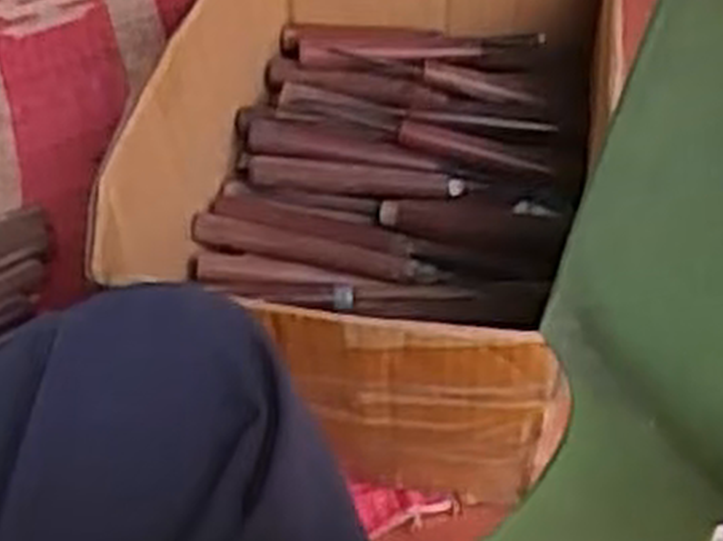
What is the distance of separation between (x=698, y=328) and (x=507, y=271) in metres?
0.430

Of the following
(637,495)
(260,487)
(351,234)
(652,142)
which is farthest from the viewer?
(351,234)

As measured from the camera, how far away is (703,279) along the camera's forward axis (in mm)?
275

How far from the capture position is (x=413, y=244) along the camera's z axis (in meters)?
0.724

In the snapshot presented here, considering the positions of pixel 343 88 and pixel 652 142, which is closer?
pixel 652 142

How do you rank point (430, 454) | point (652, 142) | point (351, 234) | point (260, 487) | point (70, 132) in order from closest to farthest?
point (652, 142)
point (260, 487)
point (430, 454)
point (351, 234)
point (70, 132)

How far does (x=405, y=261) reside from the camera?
28.36 inches

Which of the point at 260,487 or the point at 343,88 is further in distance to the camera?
the point at 343,88

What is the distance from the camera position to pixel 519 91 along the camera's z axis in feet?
2.569

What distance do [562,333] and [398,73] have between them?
488 millimetres

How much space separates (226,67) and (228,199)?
8.0 cm

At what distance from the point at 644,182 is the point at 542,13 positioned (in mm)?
532

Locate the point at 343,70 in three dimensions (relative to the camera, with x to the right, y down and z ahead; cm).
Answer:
(-1.2, -12.8, 78.9)

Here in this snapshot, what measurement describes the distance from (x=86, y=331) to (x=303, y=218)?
0.890 feet

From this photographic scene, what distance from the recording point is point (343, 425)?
2.059ft

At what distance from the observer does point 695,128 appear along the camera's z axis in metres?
0.258

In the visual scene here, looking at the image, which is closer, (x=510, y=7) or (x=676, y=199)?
(x=676, y=199)

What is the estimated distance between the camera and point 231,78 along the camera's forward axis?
2.504 ft

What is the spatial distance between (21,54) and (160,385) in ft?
1.675

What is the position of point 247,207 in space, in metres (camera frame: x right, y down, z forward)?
(-0.068, -0.038, 0.743)

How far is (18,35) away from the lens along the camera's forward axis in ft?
3.027

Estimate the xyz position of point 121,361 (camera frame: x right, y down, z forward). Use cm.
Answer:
(-8.9, 3.4, 46.9)

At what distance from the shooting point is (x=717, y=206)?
265 mm
